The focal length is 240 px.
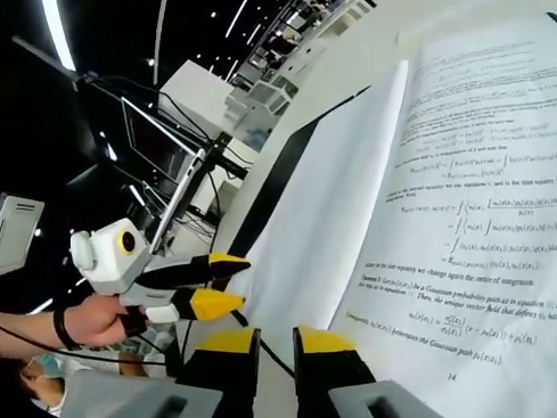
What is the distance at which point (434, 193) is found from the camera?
105mm

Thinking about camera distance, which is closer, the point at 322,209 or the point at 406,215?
the point at 406,215

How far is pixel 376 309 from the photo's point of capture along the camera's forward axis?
101 millimetres

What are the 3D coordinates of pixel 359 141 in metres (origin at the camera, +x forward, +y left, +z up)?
(0.208, -0.075, 0.063)

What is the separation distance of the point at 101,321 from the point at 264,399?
0.21 m

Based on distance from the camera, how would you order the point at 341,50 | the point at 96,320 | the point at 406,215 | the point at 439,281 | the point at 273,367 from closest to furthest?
1. the point at 439,281
2. the point at 406,215
3. the point at 273,367
4. the point at 96,320
5. the point at 341,50

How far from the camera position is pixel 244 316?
0.22m

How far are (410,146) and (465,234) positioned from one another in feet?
0.26

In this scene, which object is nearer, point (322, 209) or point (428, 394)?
point (428, 394)

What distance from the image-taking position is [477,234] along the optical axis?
74 mm

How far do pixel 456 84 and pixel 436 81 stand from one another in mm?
22

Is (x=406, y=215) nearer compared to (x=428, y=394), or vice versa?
(x=428, y=394)

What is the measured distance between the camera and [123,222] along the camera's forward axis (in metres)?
0.23

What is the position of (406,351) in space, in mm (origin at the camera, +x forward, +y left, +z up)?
(74, -52, -56)

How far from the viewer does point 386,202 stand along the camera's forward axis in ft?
0.44

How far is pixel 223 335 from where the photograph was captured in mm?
91

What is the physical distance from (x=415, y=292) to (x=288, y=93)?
325.3 cm

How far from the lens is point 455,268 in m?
0.08

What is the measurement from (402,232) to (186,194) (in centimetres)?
50.9

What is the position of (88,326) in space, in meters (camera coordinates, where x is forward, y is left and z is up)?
(0.198, 0.232, -0.139)

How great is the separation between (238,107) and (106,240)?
3.85 m

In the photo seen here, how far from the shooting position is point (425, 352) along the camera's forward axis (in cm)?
6.7

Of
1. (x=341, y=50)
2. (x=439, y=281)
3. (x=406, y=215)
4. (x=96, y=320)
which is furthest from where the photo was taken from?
(x=341, y=50)
